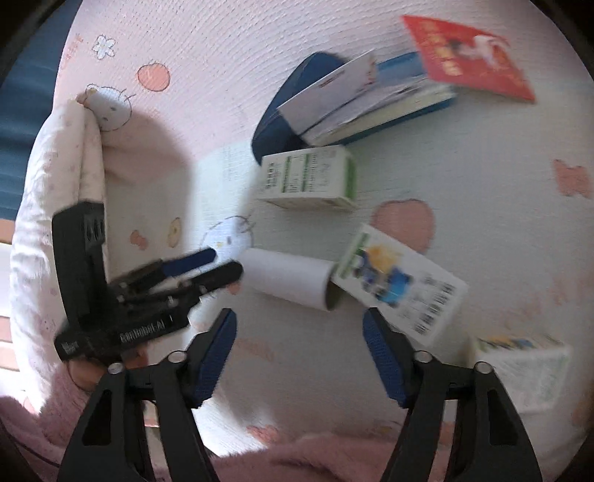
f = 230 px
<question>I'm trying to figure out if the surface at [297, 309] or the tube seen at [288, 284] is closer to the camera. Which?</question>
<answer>The tube seen at [288, 284], by the look of it.</answer>
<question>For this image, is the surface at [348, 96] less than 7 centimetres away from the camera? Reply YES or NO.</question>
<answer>NO.</answer>
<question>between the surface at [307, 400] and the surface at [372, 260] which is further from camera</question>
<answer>It would be the surface at [307, 400].</answer>
